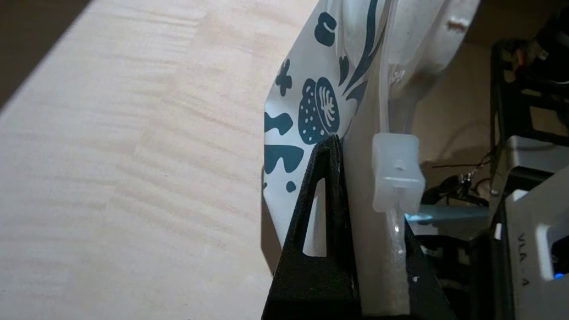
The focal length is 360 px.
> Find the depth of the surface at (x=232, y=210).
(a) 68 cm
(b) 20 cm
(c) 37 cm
(b)
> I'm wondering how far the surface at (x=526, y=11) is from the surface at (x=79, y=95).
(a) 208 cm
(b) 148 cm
(b)
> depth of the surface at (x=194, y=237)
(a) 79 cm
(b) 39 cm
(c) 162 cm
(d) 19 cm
(d)
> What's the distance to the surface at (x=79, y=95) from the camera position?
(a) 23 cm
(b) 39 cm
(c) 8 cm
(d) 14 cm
(a)
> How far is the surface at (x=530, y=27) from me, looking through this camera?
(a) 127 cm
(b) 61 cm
(a)
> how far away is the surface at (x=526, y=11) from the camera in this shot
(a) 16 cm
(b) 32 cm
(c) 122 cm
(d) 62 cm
(c)
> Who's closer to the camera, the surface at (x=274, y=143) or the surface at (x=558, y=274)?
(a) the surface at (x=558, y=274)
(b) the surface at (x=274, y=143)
(b)
